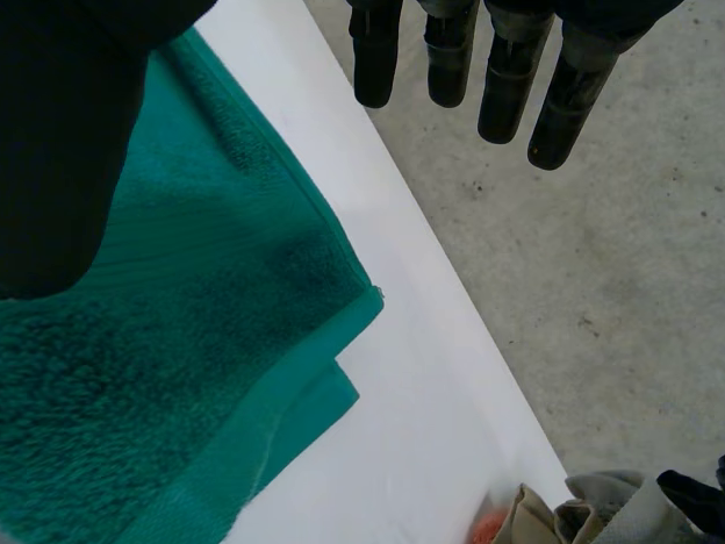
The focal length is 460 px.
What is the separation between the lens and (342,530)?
0.20m

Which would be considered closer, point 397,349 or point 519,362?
point 397,349

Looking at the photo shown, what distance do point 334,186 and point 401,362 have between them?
0.510 feet

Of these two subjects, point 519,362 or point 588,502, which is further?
point 519,362

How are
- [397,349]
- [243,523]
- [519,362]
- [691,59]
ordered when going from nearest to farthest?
[243,523]
[397,349]
[691,59]
[519,362]

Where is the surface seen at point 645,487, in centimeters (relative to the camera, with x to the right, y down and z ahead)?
(13.7, 10.5, 22.3)

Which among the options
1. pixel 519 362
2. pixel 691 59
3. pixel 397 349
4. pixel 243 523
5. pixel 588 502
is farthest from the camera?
pixel 519 362

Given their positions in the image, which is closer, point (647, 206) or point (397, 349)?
point (397, 349)

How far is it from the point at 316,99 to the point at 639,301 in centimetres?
41.5

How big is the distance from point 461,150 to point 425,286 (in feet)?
0.69

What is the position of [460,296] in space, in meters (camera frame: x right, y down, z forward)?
(0.118, 0.030, 0.552)

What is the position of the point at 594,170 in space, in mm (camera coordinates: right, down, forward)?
(261, -114, 514)

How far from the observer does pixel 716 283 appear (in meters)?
0.48

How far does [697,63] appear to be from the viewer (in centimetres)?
46.4

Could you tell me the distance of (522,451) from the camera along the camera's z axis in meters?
0.46

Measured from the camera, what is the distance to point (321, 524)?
0.20 meters

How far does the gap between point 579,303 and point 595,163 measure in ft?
0.53

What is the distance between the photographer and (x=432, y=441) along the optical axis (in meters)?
0.31

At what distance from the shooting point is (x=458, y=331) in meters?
0.48

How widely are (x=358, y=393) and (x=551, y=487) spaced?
1.117 ft

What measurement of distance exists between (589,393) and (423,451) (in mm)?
341

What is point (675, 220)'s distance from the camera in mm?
488

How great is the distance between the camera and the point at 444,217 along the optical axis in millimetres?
591
